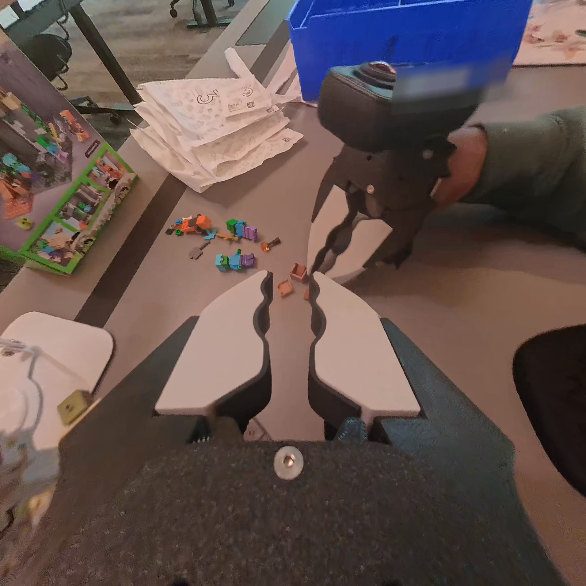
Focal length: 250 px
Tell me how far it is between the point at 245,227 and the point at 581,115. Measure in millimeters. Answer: 308 mm
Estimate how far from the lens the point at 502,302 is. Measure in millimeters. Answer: 230 mm
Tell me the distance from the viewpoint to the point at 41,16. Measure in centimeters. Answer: 110.0 cm
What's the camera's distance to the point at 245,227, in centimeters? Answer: 30.1 cm
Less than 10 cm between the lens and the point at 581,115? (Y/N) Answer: N
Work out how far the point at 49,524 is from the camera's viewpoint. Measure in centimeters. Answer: 4.4 cm
